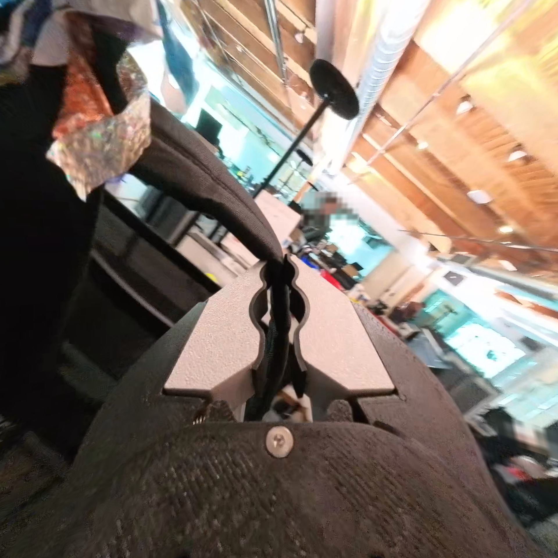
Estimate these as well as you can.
Query: Distance of the surface at (178, 205) from the lens?
Result: 70.3 centimetres
Query: For this image, is the surface at (60, 44) less than 5 centimetres away from the camera? True or false?
Result: False
Query: In this photo, does the surface at (302, 32) lie less than 800 centimetres from the point the shot was taken from? True or false?
Result: True
Query: Give the depth of the surface at (540, 513) relative to the camera.
Result: 241.1 centimetres
Query: Looking at this photo, what's the depth of the surface at (289, 8)?
Result: 334.1 centimetres
Query: If I'm looking through this camera, how far away is the surface at (52, 181)?
Result: 12.4 centimetres
